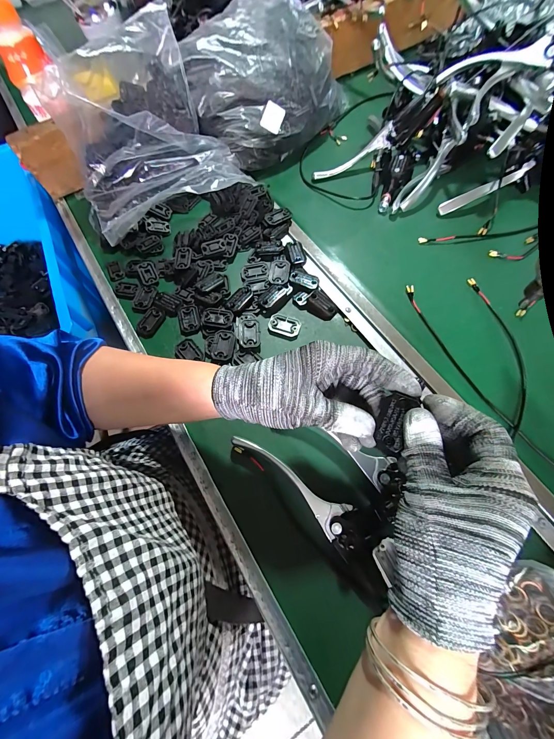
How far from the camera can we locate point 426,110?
0.46 metres

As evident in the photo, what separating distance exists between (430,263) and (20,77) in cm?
64.2

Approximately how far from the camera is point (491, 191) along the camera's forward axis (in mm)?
449

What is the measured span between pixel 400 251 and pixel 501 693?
483 millimetres

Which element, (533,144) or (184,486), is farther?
(533,144)

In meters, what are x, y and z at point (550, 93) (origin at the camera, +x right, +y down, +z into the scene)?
(0.368, -0.371, 0.391)

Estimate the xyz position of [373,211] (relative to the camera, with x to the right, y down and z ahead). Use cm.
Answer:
(15.4, -25.2, 46.4)

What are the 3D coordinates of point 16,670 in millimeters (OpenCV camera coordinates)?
(-112, 130, 126)

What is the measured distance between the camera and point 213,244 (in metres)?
0.43

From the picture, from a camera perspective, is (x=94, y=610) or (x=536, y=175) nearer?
(x=94, y=610)

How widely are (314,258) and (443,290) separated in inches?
7.35

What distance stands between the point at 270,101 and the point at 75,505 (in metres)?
0.59

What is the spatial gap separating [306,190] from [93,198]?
0.33m

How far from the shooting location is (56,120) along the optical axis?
1.376 feet

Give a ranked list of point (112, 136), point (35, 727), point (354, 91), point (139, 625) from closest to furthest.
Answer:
1. point (35, 727)
2. point (139, 625)
3. point (112, 136)
4. point (354, 91)

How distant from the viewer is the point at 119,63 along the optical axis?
0.39 m

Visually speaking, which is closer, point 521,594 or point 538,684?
point 538,684

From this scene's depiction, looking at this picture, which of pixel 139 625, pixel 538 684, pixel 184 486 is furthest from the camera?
pixel 184 486

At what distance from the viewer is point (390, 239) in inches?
17.42

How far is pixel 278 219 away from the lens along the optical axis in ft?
1.46

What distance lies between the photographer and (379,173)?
18.68 inches

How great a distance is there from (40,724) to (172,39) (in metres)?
0.67

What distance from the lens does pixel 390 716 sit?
0.481 ft
